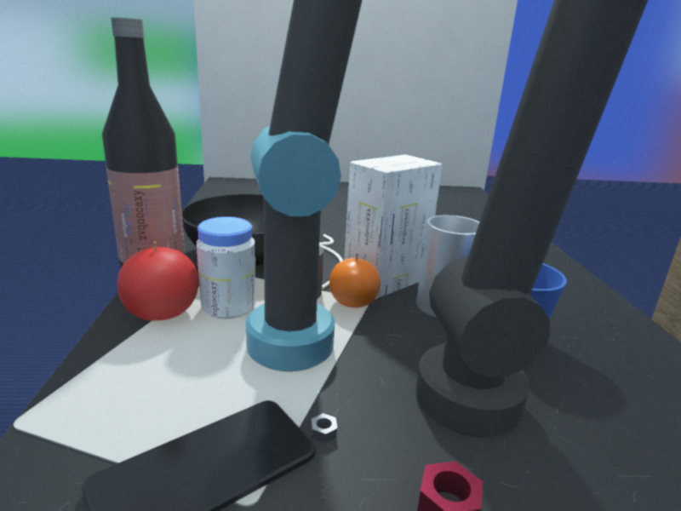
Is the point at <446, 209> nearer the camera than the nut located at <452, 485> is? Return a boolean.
false
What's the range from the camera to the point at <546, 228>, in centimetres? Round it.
Looks like 34 centimeters.
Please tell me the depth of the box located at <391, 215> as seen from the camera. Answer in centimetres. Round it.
Close to 56 centimeters.
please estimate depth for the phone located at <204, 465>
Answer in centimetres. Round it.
Its depth is about 33 centimeters.
